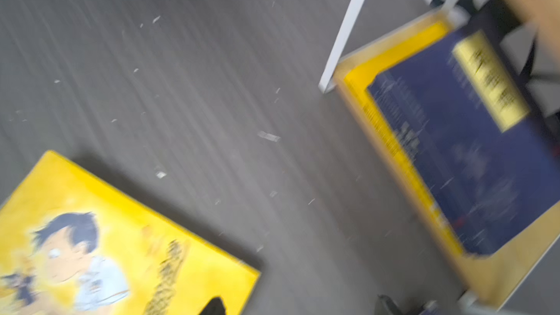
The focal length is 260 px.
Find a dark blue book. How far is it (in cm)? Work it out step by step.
Location: (494, 166)
Edges: (419, 174), (535, 103)
Size in pixels = √((535 − 419)² + (174 − 103)²) = 136 px
True size ≈ 13.5 cm
Distance from the camera = focal length × true size / size in pixels = 260 × 13.5 / 136 = 25.8 cm
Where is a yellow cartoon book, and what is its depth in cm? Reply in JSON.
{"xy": [84, 282], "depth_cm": 22.0}
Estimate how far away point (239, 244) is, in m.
0.261
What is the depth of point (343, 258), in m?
0.276
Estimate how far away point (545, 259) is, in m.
0.319
